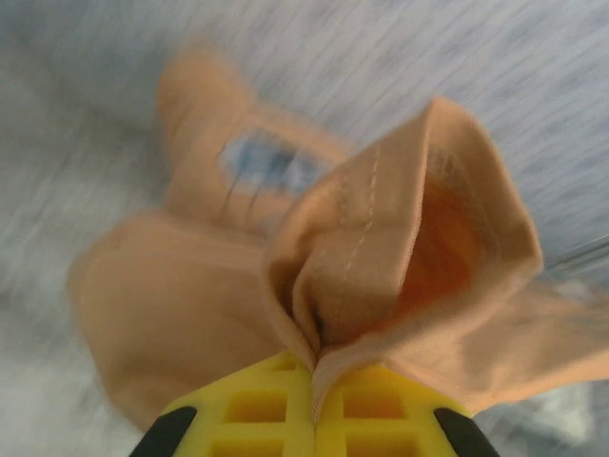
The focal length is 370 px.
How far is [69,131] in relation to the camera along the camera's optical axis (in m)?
0.523

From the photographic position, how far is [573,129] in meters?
0.592

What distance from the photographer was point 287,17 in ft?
1.641

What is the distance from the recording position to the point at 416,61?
53.0 cm

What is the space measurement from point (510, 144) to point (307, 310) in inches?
26.33

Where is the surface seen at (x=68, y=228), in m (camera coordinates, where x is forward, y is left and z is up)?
(0.466, 0.302, 0.000)

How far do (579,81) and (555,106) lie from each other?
4.4 cm

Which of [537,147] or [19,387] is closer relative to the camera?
[19,387]

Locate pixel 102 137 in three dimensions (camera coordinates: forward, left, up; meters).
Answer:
(0.546, 0.305, 0.135)

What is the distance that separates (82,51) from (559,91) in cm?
72.5

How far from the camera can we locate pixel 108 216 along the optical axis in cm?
50.0

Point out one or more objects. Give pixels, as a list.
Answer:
- shirt [190, 314]
- small pale blue label [262, 162]

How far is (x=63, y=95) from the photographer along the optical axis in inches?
21.35

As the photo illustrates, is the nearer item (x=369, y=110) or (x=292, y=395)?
(x=292, y=395)

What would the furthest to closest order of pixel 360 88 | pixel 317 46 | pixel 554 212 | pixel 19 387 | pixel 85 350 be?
pixel 554 212
pixel 360 88
pixel 317 46
pixel 85 350
pixel 19 387

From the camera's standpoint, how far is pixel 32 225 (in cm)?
44.5

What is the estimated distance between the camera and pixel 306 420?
0.197ft

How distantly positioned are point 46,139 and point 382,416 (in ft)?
1.930
